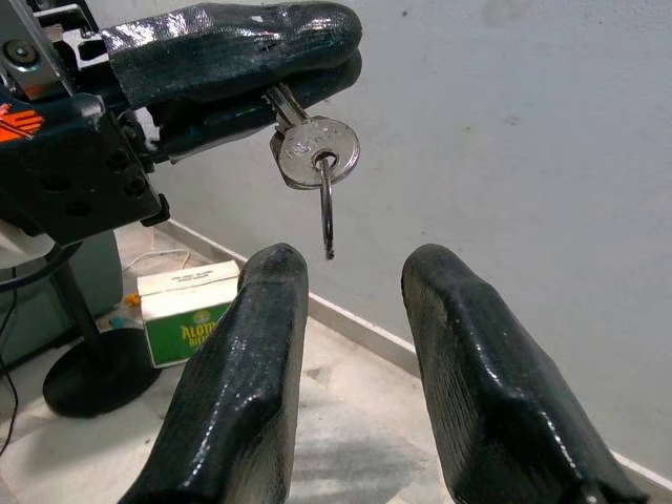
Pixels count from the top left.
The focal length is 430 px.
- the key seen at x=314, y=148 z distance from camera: 4.4 inches
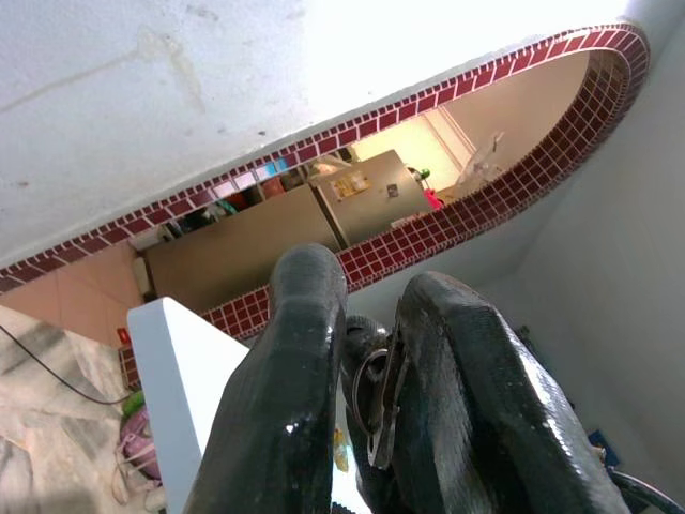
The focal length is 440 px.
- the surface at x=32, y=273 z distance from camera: 34.5 inches
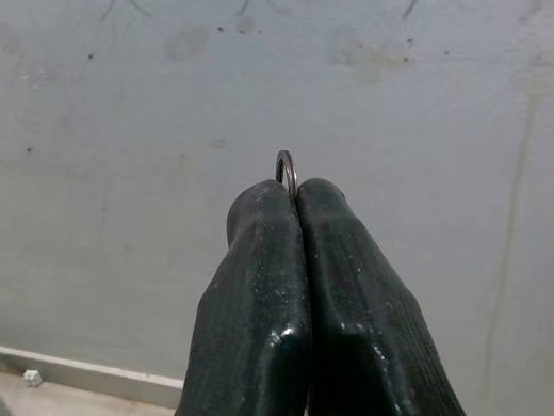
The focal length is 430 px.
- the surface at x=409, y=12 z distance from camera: 23.6 inches
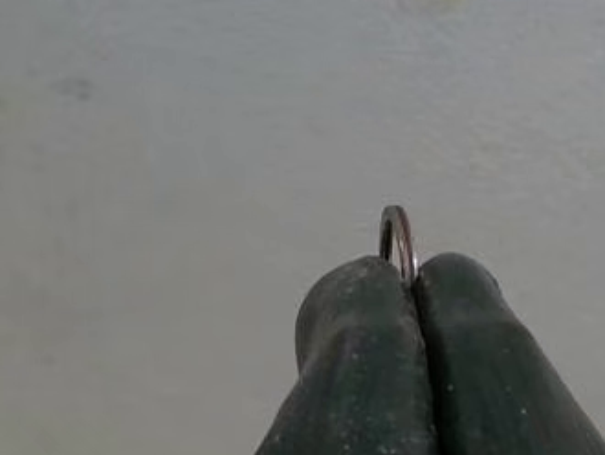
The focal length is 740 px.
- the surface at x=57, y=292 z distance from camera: 25.9 inches
